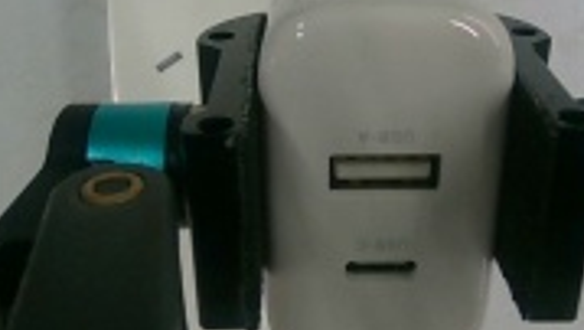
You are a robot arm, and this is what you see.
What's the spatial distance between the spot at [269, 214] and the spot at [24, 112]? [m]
Straight line: 0.154 m.

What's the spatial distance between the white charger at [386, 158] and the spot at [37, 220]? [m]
Straight line: 0.043 m.

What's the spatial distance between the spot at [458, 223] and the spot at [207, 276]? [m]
Straight line: 0.035 m.

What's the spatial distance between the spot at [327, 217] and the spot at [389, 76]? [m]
Straight line: 0.021 m.

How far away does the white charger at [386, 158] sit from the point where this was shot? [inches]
The white charger at [386, 158] sits about 3.7 in away.

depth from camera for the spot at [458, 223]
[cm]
I'd estimate 9.7 cm.

